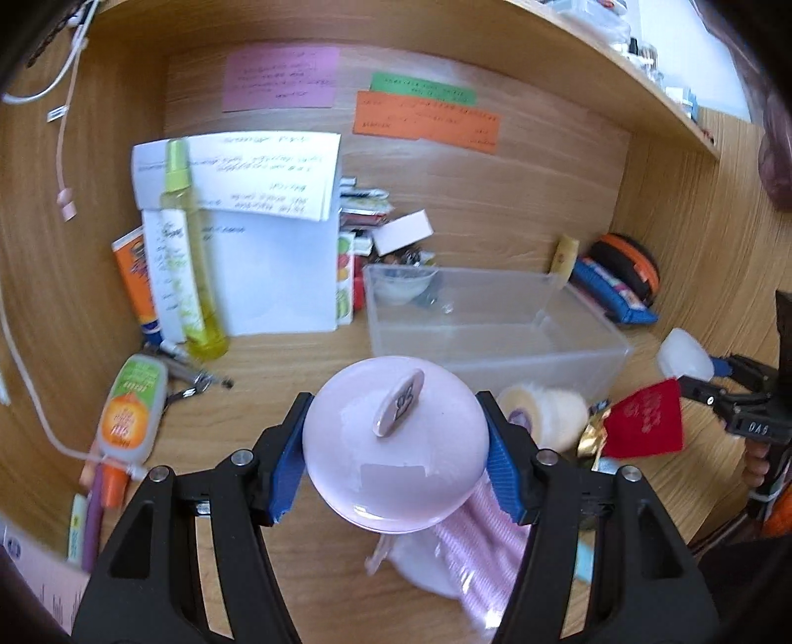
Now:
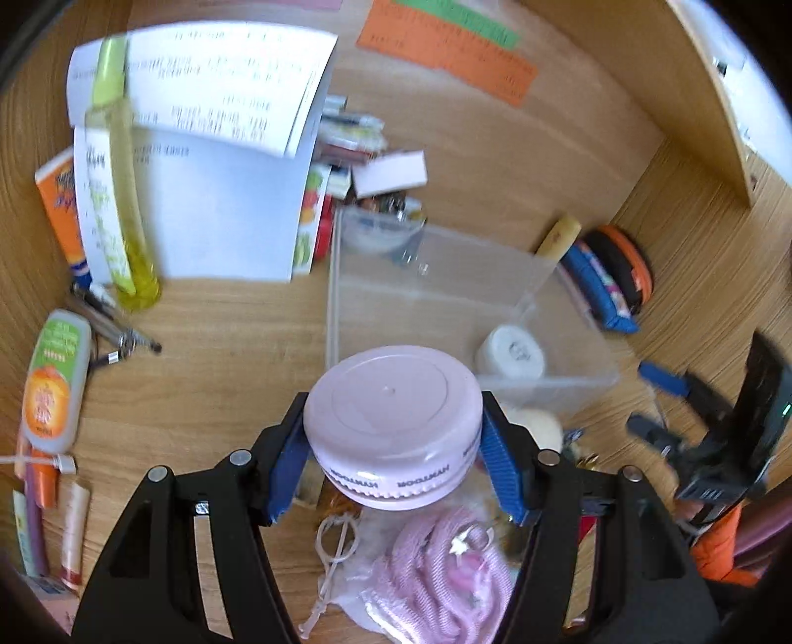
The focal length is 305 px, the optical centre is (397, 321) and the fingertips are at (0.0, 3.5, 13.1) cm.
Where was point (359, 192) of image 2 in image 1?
[380, 251]
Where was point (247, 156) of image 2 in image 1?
[291, 229]
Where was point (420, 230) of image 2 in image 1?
[436, 273]
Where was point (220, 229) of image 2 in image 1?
[274, 290]
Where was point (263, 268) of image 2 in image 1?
[312, 320]
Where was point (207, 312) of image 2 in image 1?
[269, 357]
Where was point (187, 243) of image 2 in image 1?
[247, 305]
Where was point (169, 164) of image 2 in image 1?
[228, 240]
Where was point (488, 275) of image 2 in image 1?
[502, 300]
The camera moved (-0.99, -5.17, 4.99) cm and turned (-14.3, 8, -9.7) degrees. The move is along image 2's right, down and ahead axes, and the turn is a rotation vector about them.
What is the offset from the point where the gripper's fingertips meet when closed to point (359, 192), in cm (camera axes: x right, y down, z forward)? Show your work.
Match in image 1: (380, 251)
Lens distortion: too large to triangulate
Estimated depth ≈ 27.5 cm
Right of the camera ≈ -3.6 cm
Down from the camera ≈ -12.4 cm
Offset = (right, down, depth) - fingertips = (-3.6, -12.4, 27.5) - (0.0, 3.5, 13.1) = (-3.6, -15.9, 14.4) cm
Is that point where the fingertips would close? no
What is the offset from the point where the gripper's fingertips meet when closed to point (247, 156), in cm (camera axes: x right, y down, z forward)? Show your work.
Match in image 1: (291, 229)
Lens distortion: too large to triangulate
Estimated depth ≈ 17.3 cm
Right of the camera ≈ -10.5 cm
Down from the camera ≈ -11.6 cm
Offset = (right, down, depth) - fingertips = (-10.5, -11.6, 17.3) - (0.0, 3.5, 13.1) = (-10.5, -15.1, 4.2) cm
Is that point where the fingertips would close? no
